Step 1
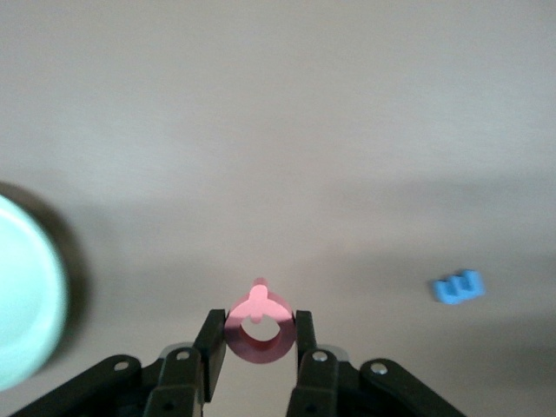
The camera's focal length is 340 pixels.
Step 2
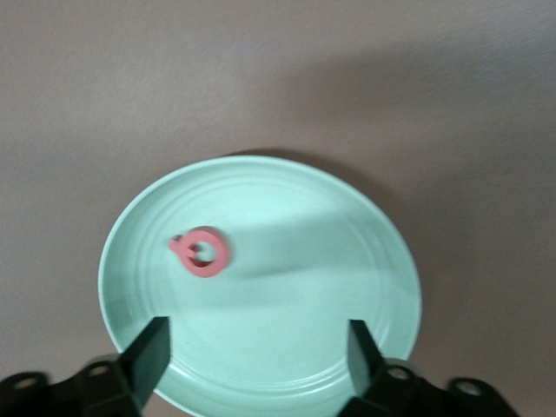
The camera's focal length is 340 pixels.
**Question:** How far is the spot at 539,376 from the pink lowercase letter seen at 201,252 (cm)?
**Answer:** 25.4 cm.

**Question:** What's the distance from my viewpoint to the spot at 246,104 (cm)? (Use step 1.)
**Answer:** 29.7 cm.

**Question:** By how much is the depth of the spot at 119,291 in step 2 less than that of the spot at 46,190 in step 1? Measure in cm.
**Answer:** 8.9 cm.

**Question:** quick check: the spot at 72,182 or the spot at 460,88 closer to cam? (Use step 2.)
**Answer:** The spot at 460,88.

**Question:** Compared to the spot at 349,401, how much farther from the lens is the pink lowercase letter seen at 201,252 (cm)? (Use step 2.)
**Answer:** 13.2 cm.

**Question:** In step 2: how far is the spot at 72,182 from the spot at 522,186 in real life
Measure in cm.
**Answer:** 28.1 cm.

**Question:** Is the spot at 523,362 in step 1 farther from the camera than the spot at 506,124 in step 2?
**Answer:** Yes.

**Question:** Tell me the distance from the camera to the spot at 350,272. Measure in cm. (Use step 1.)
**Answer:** 31.2 cm.

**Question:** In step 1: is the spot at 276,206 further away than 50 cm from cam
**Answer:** No.

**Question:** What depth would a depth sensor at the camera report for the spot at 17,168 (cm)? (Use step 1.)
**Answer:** 30.9 cm.

